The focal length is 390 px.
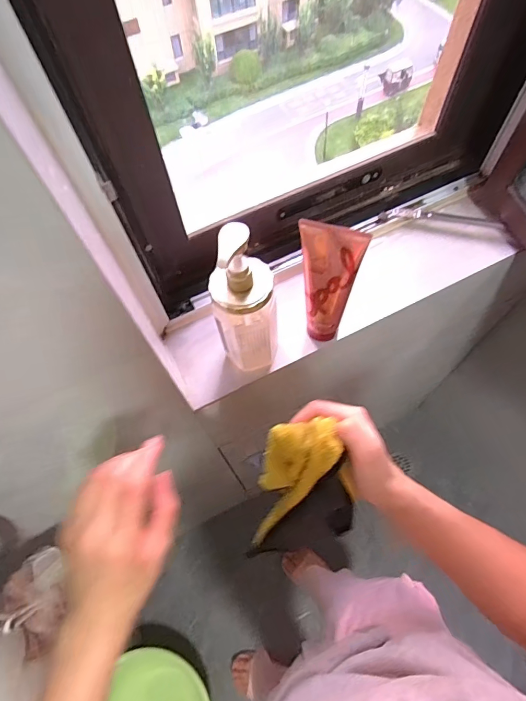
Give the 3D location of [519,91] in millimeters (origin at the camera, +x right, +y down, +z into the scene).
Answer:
(376, -380, 584)

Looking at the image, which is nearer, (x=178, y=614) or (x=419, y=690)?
(x=419, y=690)

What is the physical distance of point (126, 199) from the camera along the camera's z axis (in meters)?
0.46

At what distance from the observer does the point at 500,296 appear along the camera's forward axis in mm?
1024

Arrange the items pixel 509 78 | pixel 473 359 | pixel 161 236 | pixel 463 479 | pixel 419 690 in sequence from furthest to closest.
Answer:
pixel 463 479
pixel 473 359
pixel 509 78
pixel 161 236
pixel 419 690

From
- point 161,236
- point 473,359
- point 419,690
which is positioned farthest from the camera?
point 473,359

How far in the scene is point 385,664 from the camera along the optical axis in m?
0.36

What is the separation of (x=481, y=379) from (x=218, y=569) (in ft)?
3.39

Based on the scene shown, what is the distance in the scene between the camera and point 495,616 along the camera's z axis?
379mm

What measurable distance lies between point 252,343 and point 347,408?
0.15m

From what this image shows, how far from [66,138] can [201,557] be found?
4.280ft

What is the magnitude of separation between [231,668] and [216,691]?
6.6 cm

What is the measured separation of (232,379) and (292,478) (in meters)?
0.19

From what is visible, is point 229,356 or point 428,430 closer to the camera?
point 229,356

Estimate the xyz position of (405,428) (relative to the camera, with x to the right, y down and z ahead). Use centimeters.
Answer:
(56.1, 30.9, 155.1)

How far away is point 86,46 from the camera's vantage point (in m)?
0.34

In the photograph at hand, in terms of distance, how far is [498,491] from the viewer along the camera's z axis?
131.3 cm

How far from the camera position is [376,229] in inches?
26.15

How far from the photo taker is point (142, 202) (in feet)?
1.55

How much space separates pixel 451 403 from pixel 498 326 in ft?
1.29

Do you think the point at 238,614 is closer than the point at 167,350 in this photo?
No

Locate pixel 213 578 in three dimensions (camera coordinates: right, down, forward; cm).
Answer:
(-16.2, 74.2, 127.5)

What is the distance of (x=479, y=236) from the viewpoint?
631mm
